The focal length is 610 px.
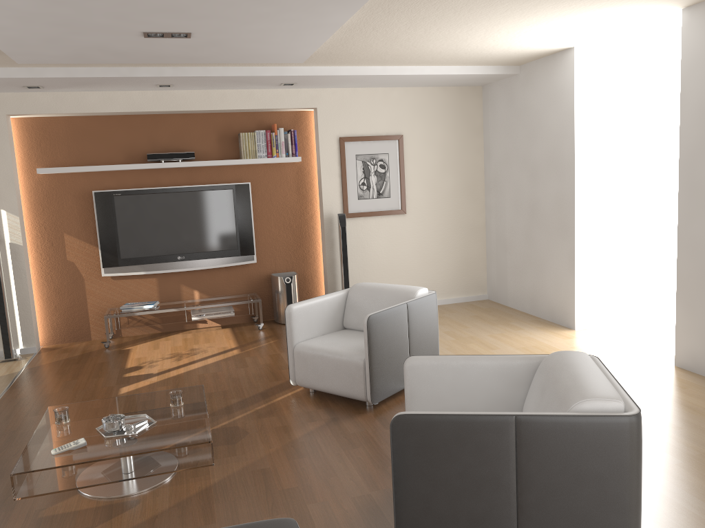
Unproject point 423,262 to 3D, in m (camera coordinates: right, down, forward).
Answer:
(0.83, -0.02, 7.11)

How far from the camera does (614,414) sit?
7.17ft

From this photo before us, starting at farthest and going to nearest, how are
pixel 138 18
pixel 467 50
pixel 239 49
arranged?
pixel 467 50 → pixel 239 49 → pixel 138 18

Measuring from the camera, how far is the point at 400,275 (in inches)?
277

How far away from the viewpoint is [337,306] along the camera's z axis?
4788 millimetres

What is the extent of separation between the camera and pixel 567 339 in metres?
5.50

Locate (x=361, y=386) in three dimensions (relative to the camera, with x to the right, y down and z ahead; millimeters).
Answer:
(62, 815, 4047)

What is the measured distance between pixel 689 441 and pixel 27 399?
4.56 m

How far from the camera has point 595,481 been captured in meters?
2.21

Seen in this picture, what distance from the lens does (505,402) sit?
2.94m

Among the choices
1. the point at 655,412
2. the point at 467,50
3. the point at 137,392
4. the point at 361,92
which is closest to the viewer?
the point at 655,412

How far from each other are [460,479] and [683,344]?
3052 millimetres

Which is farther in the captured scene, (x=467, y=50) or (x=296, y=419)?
(x=467, y=50)

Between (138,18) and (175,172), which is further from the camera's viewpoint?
(175,172)

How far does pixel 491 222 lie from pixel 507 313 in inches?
44.8

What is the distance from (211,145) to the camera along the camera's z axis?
6.53m

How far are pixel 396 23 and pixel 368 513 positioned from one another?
3.16 m

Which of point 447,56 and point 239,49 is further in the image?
point 447,56

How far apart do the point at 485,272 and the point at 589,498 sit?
5.23 metres

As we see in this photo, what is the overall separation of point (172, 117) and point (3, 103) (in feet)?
5.05

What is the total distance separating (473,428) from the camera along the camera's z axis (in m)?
2.26

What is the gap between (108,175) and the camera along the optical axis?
6276 millimetres

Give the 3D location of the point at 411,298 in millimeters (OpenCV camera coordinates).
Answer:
(432, 255, 4484)
